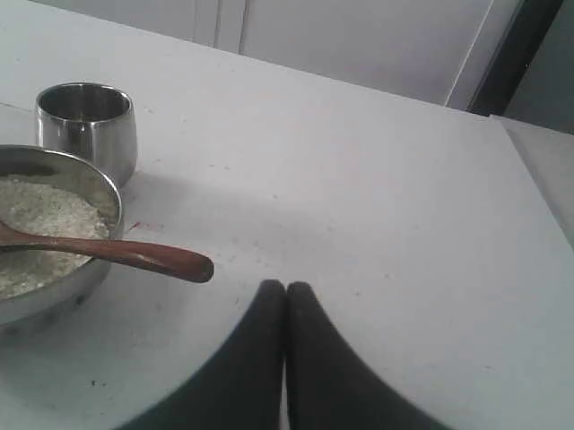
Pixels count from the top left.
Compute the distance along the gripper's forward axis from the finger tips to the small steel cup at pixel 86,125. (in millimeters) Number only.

237

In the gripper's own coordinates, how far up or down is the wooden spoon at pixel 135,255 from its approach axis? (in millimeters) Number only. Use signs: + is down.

43

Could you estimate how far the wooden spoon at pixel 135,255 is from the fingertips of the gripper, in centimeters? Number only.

14.4

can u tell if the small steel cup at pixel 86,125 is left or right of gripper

left

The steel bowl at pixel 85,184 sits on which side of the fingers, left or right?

left

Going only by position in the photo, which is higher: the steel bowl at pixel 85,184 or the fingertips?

the steel bowl at pixel 85,184

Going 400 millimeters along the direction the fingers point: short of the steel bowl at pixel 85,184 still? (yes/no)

no

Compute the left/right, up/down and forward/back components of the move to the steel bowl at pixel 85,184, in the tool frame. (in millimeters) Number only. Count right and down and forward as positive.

-137, 30, 195

